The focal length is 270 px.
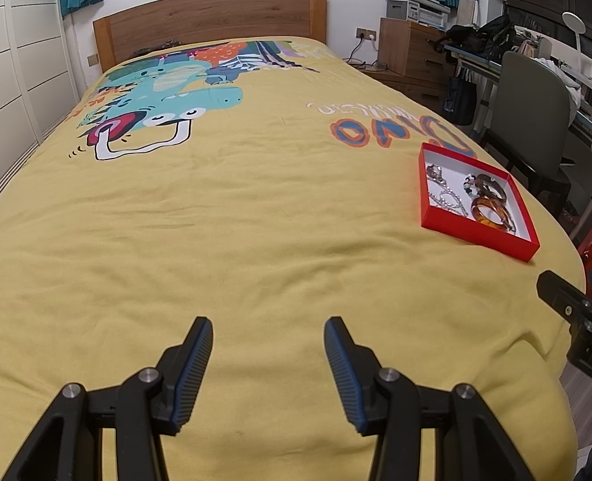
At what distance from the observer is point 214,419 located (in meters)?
0.179

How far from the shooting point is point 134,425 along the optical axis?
4.8cm

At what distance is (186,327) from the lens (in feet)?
0.796

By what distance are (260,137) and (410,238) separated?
0.325 meters

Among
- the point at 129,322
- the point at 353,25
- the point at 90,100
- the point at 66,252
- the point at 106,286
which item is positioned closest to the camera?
the point at 129,322

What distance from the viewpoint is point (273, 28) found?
1.411 m

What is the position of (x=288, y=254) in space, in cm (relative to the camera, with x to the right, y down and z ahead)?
(-0.8, 1.6, 30.1)

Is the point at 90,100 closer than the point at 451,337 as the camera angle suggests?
No

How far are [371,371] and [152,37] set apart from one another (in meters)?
2.029

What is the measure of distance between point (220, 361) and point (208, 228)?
169 mm

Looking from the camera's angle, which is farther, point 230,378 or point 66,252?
point 66,252

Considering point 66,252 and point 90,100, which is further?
point 90,100

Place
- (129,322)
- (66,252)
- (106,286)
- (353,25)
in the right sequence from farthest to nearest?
(353,25) → (66,252) → (106,286) → (129,322)

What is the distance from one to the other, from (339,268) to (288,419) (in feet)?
0.534

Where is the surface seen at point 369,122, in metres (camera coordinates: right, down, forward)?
(0.169, -0.263, 0.558)

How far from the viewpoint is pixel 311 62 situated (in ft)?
3.627

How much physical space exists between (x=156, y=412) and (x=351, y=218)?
31.6cm

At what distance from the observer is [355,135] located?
0.514 meters

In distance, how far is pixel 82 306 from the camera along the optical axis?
24.1 cm

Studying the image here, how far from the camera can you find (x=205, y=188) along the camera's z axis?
37.9cm

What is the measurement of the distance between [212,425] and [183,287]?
148mm

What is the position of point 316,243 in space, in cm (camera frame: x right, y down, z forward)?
(2.4, 0.3, 31.3)

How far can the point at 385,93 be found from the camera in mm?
807
